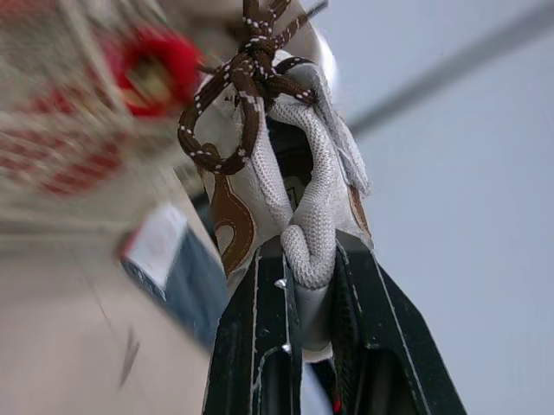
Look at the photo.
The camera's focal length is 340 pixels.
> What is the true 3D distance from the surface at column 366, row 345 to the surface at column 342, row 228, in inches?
about 1.6 inches
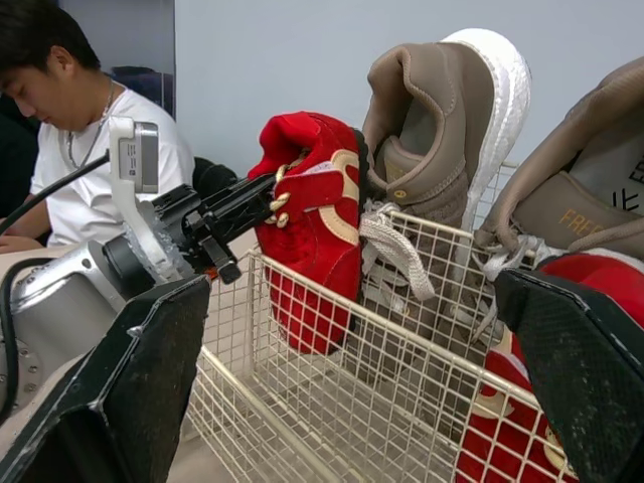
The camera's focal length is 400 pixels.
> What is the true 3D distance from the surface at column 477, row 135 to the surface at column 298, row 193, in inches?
about 4.9 inches
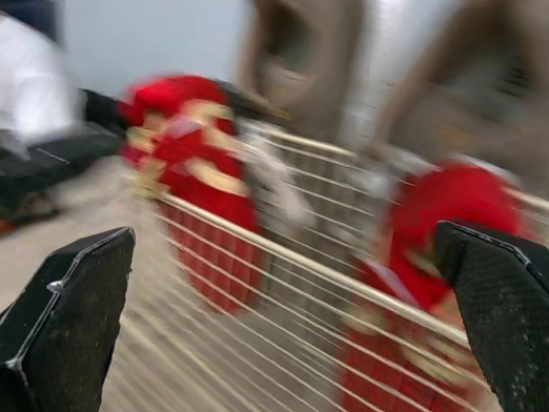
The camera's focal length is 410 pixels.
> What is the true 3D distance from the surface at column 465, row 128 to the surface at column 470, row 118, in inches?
about 0.3 inches
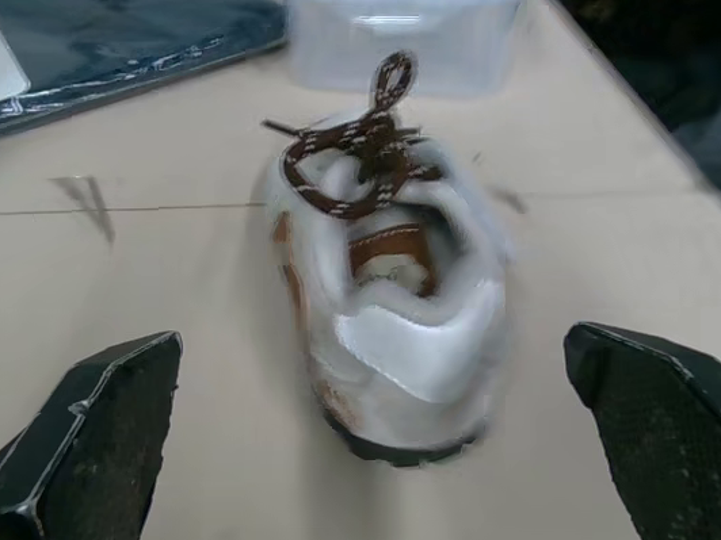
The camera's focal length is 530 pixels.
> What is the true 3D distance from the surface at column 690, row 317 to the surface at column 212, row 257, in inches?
about 7.9 inches
